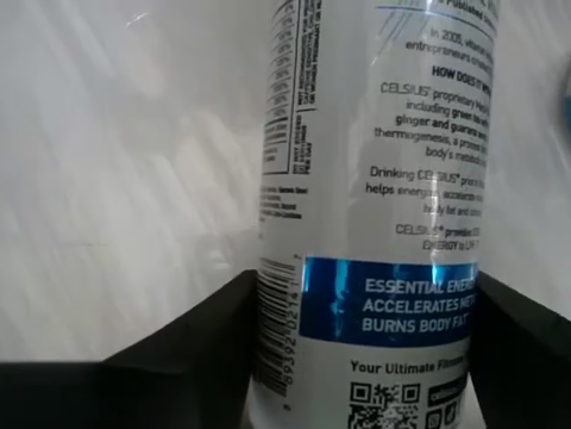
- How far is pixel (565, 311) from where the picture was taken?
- 12.4cm.
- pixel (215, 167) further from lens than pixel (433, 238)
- Yes.
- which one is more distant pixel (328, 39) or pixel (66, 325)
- Pixel (66, 325).
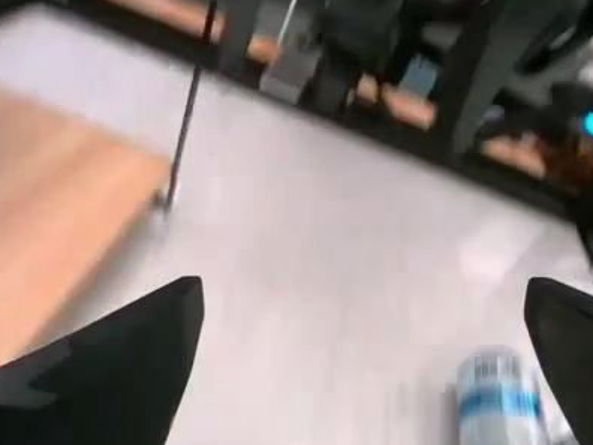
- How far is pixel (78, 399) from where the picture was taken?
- 6.3cm.
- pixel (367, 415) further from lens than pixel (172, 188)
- No.
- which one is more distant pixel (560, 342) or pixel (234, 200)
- Pixel (234, 200).
